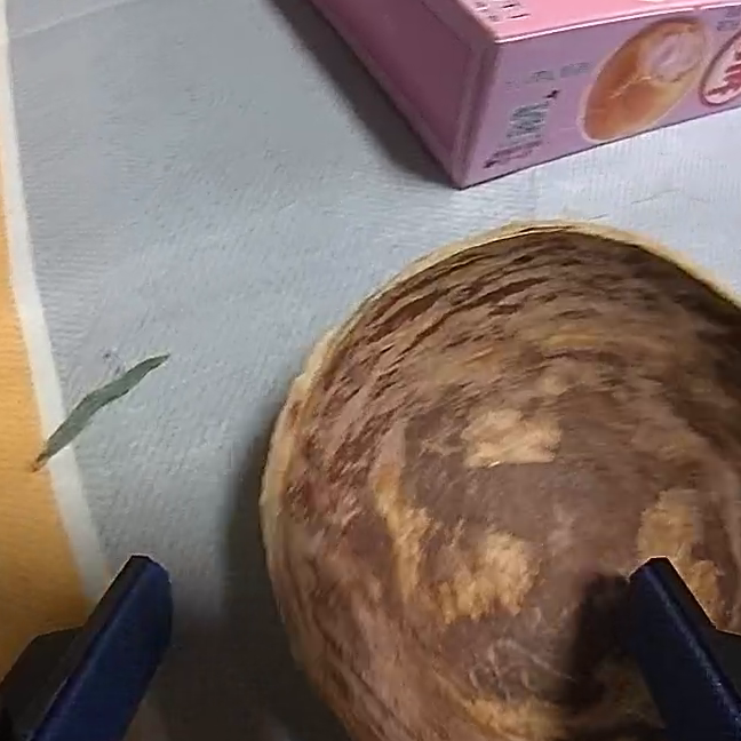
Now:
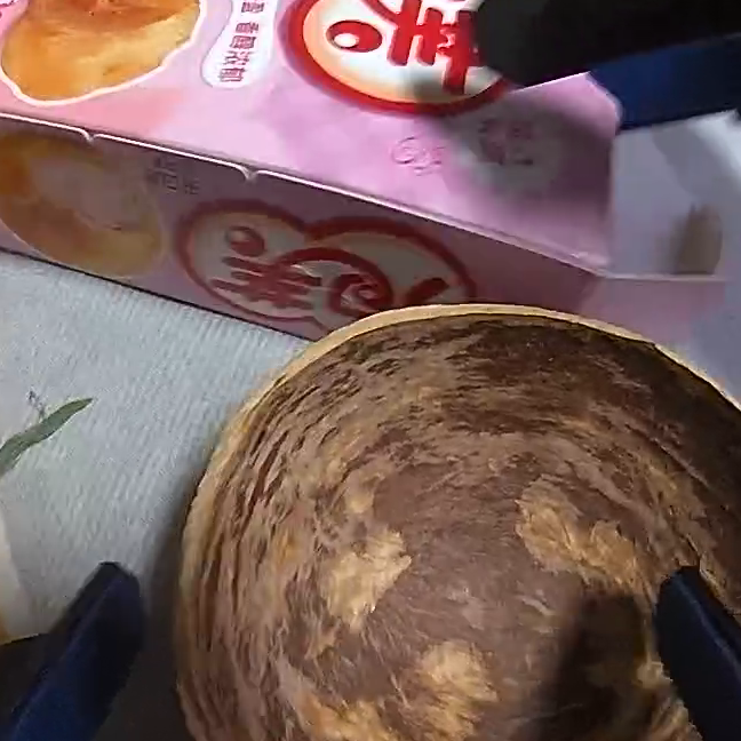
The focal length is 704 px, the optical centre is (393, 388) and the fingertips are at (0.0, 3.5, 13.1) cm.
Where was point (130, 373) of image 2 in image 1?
[208, 326]
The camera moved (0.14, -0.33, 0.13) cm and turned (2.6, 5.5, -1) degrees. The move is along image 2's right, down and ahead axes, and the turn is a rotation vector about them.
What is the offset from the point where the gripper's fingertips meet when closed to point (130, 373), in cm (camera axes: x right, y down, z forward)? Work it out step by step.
Match in image 1: (208, 326)
Lens distortion: small
Corrected for the turn = (208, 326) rotated by (-2.6, -5.5, 1) degrees = (135, 353)
Shift in y = 353 - 373 = -20 px
Pixels from centre = 353 - 388 = -35 px
Depth = (focal length * move down - pixels from centre * move ahead) / shift = (704 * (-0.33) - (-35) * 0.13) / (-20) = (-232.32 - (-4.55)) / (-20) = -227.77 / (-20) = 11.4 cm
Right of the camera ≈ -4.4 cm
Down from the camera ≈ -0.3 cm
From the fingertips = (right, down, depth) - fingertips = (-4.4, -0.3, 11.4) - (0.0, 3.5, 13.1) = (-4.4, -3.8, -1.7) cm
Would the fingertips close on that exact spot? no
